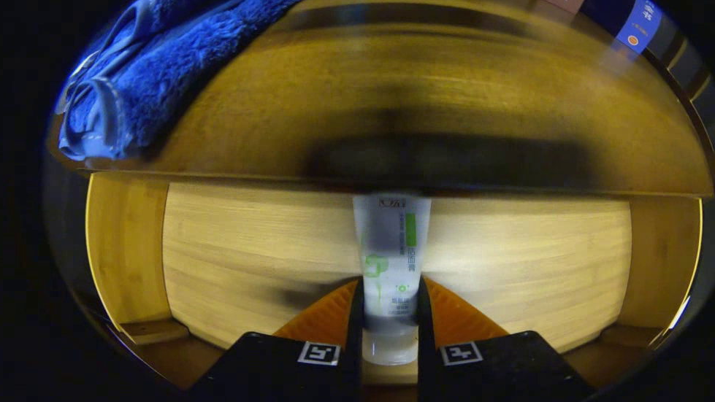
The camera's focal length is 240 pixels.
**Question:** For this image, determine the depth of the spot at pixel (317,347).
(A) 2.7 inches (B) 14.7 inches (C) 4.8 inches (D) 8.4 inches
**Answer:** A

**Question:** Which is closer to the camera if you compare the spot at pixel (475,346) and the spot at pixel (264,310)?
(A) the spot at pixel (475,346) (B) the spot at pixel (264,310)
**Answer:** A

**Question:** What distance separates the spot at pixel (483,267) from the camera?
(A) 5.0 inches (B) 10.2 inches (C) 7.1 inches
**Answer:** A

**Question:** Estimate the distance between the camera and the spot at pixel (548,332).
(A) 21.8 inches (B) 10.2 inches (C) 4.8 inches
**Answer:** C

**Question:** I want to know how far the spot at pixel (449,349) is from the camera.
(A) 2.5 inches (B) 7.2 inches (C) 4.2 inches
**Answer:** A

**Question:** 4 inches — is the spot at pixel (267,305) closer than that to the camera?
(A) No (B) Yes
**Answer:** A

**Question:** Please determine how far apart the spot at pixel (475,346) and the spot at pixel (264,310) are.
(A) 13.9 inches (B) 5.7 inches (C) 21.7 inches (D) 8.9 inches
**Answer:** B

